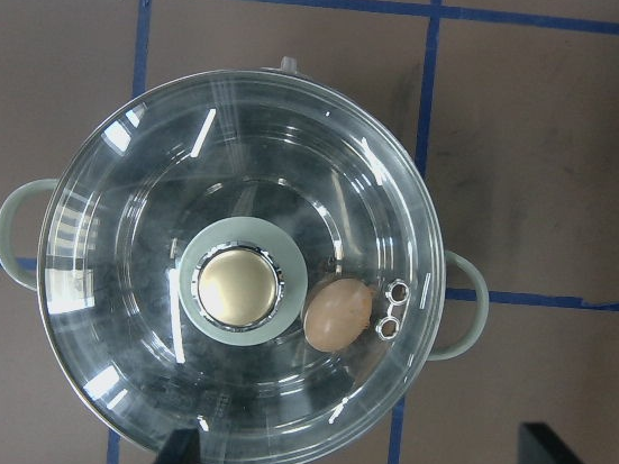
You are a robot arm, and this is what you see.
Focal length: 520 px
Would a right-to-left scan of this photo reach the lid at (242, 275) before the egg at (337, 317)?
Answer: no
In a camera frame with z pointing forward, is the z-offset from the lid to the egg at (337, 317) negative or positive?
Answer: positive
If the image were flipped top-to-bottom, would the lid lie to the right or left of the egg at (337, 317)?
Answer: left
If a depth cutoff kept only the closer of the egg at (337, 317) and the lid, would the egg at (337, 317) be cut out?
Answer: yes
Which would take fewer copies to span the length of a table: the lid or the egg at (337, 317)?
Answer: the lid
